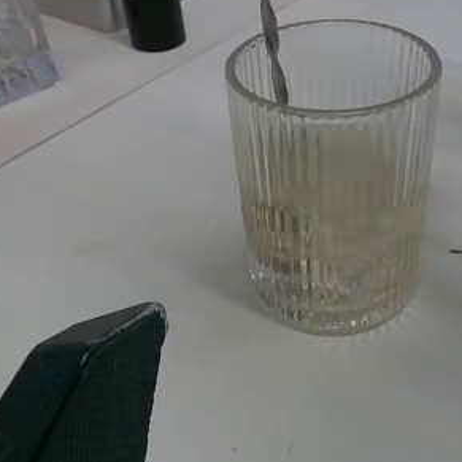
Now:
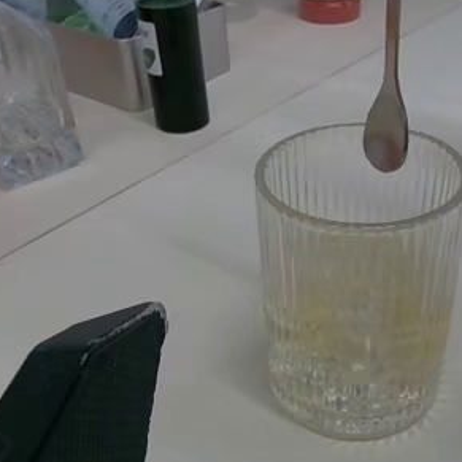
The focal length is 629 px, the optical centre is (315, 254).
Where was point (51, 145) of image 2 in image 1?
[25, 66]
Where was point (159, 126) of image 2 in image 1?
[135, 45]
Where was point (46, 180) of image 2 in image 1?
[22, 102]
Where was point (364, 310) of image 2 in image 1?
[337, 201]
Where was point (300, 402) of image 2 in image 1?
[280, 300]
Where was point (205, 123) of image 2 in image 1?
[181, 40]
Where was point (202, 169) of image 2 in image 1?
[180, 87]
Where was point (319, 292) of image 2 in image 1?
[293, 185]
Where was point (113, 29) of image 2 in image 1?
out of view
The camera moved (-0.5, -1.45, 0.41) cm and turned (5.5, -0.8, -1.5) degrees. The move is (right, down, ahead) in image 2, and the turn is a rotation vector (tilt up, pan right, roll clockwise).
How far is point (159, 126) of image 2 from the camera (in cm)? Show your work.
Same point in image 1: (135, 45)
Lens distortion: small
Without the rotation = (135, 45) rotated by (-5.5, 0.8, 1.5) degrees = (154, 106)
Shift in y = 106 − 126 = -20 px
Pixels from centre = 106 − 254 = -148 px
Depth = (focal length × move down − pixels from centre × move ahead) / shift = (629 × (-1.45) − (-148) × 0.41) / (-20) = (-912.05 − (-60.68)) / (-20) = -851.37 / (-20) = 42.6 cm
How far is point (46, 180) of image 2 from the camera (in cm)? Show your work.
Same point in image 1: (22, 102)
Lens distortion: small
Without the rotation = (22, 102) rotated by (-5.5, 0.8, 1.5) degrees = (41, 158)
Shift in y = 158 − 180 = -22 px
Pixels from centre = 158 − 254 = -96 px
Depth = (focal length × move down − pixels from centre × move ahead) / shift = (629 × (-1.45) − (-96) × 0.41) / (-22) = (-912.05 − (-39.36)) / (-22) = -872.69 / (-22) = 39.7 cm
